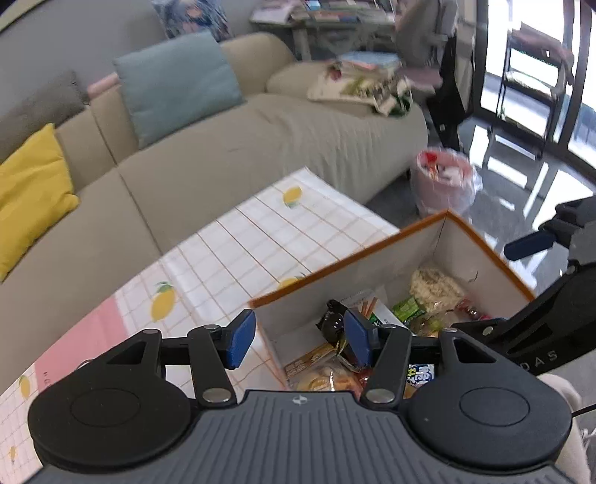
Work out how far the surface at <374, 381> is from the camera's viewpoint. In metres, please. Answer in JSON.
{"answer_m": 0.067}

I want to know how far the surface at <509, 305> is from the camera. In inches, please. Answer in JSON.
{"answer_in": 11.2}

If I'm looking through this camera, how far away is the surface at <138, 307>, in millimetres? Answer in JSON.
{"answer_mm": 434}

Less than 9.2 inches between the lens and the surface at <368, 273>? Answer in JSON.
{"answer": false}

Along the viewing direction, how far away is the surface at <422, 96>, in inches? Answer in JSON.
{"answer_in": 38.3}

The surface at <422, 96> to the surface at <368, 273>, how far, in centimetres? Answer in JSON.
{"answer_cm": 102.3}

